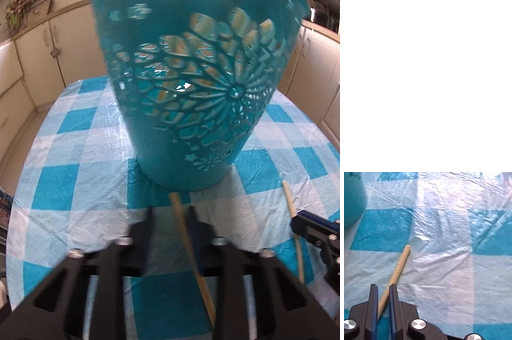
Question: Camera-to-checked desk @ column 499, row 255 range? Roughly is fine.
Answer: Approximately 14 cm.

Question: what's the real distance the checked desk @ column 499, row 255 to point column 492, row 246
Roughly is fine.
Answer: Approximately 1 cm.

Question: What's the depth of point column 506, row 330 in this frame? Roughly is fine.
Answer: Approximately 11 cm.

